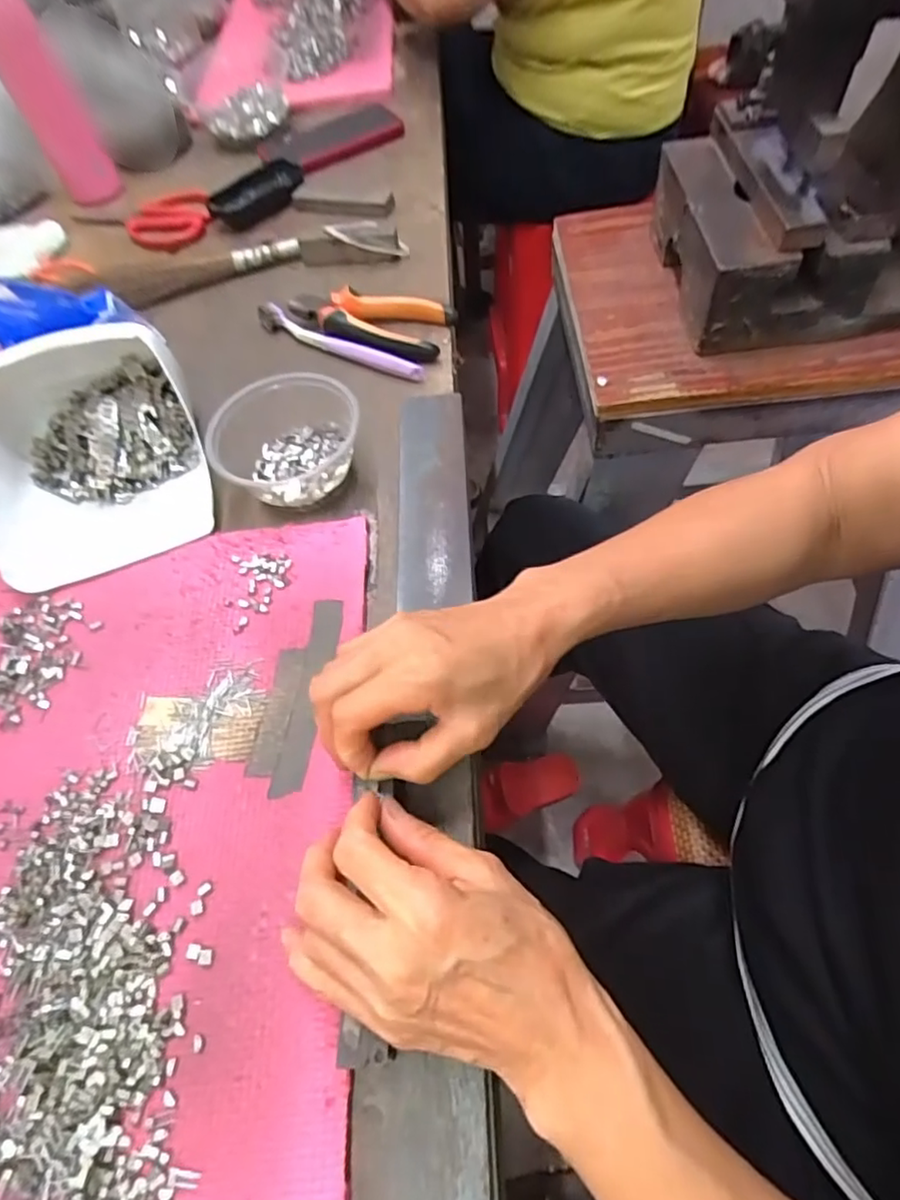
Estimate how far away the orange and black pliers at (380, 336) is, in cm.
54.3
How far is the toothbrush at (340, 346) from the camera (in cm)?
53.8
